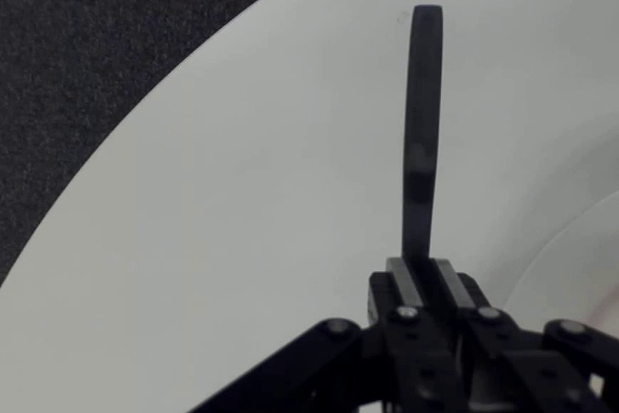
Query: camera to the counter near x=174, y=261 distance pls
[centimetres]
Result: Looks like 32.2 cm.
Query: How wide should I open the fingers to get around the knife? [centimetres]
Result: Roughly 1.2 cm.
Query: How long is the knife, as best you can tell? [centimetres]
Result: 8.4 cm, roughly.
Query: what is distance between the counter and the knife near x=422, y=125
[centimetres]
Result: They're about 21.4 cm apart.
